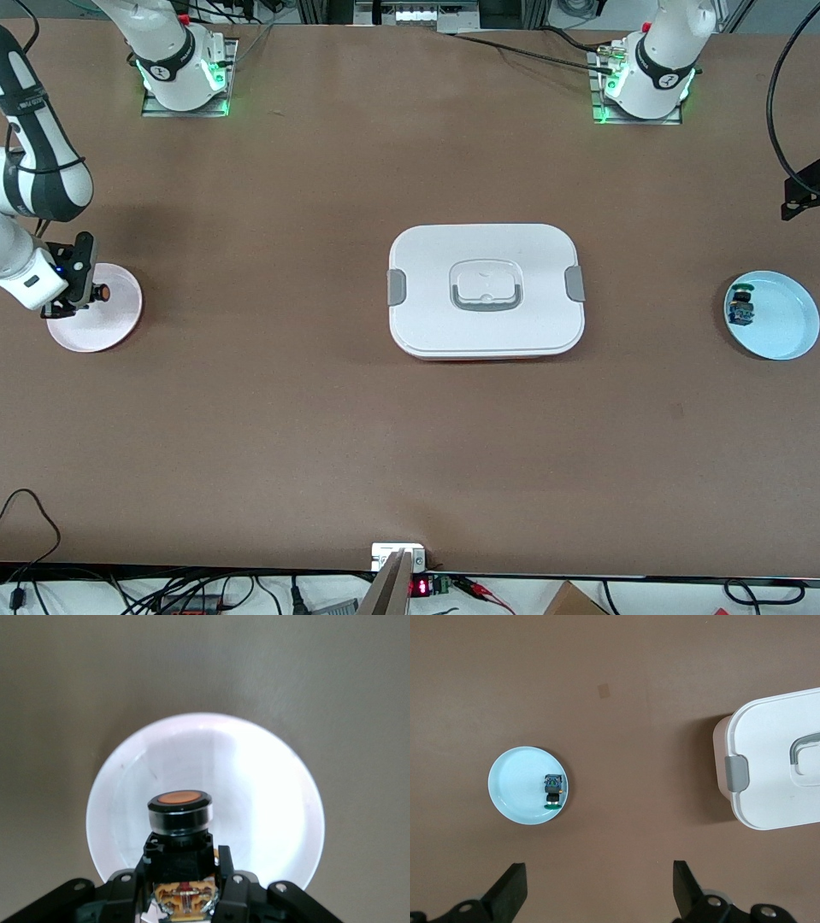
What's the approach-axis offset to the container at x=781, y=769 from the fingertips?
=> Roughly 0.274 meters.
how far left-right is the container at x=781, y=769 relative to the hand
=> Right 0.300 meters.
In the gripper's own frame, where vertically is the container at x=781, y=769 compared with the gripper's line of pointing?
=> Up 0.042 meters.
